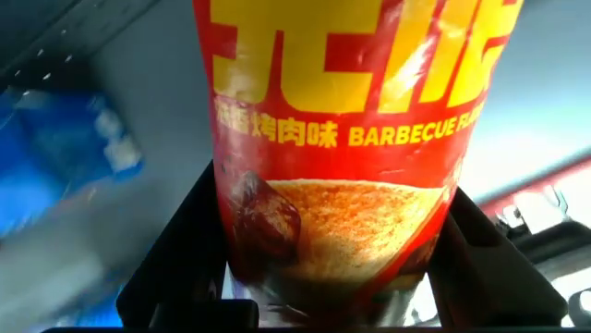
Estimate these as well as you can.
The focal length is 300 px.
### how about the point at (379, 230), is it farther than 4 cm from the camera
Format: JSON
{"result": true}

### Where along the depth axis is the point at (455, 292), counting from the camera, in centimetres? Format: JSON
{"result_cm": 8.7}

### Given 9.1 cm, is the blurred blue box at pixel (64, 176) nearer the camera than that? Format: JSON
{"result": false}

